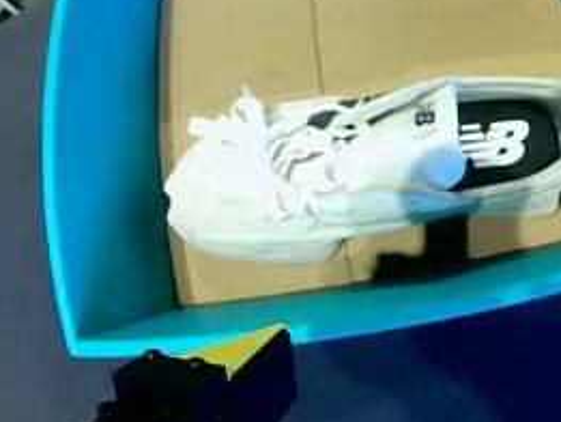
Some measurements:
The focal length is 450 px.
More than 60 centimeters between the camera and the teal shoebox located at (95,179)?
No.
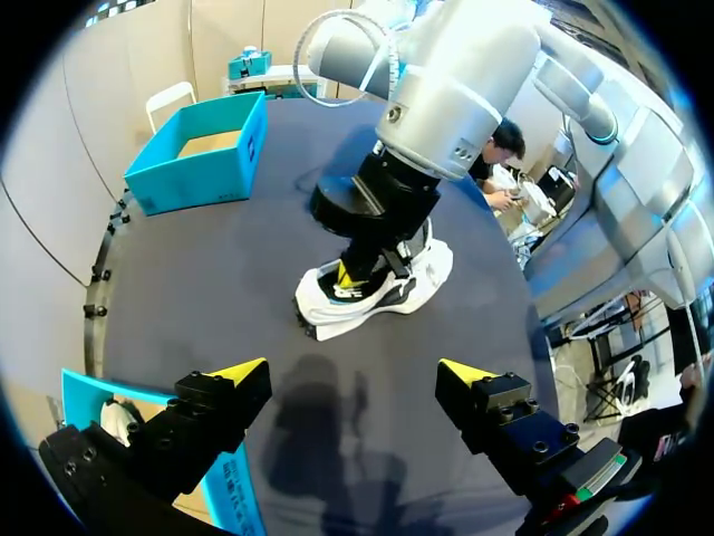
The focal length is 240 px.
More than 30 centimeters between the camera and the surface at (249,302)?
Yes.
